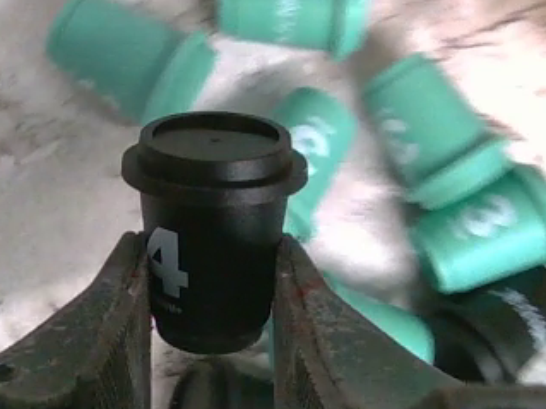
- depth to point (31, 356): 3.2 inches
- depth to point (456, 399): 1.4 inches
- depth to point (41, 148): 8.0 inches
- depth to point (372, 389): 2.8 inches
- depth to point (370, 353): 3.4 inches
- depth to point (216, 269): 5.0 inches
